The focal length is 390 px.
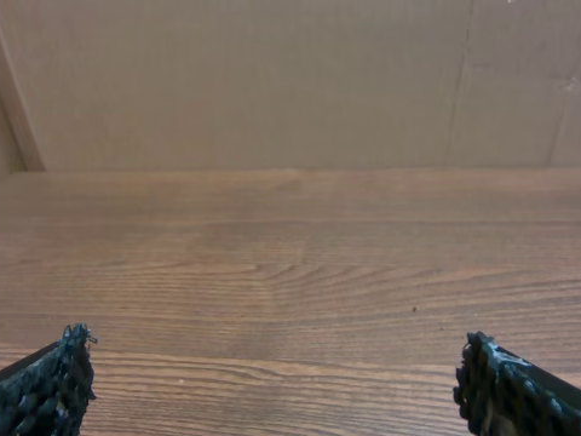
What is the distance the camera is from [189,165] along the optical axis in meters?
0.637

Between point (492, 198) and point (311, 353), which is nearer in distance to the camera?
point (311, 353)

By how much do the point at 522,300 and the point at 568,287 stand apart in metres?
0.050

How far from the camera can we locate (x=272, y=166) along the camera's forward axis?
62.6cm

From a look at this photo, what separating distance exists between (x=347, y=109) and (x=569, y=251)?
0.325 metres

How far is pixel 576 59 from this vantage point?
20.41 inches

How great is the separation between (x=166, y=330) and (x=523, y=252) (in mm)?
356

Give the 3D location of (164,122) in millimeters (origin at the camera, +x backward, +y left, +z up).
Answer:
(-608, 197, 148)

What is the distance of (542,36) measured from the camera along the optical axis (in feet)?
1.670

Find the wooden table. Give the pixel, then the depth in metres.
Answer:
(280, 256), 0.419 metres

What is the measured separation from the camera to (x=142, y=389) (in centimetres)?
28.1

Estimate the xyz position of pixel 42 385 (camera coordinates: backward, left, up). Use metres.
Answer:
(-0.075, 0.049, -0.033)

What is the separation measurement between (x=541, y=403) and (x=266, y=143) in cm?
56.4

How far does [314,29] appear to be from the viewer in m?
0.526

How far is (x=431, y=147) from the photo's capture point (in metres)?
0.590

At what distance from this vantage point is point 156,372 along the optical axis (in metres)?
0.295

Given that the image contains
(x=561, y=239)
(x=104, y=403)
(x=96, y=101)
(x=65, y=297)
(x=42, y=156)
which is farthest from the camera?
(x=42, y=156)

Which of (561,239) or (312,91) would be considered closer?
(561,239)
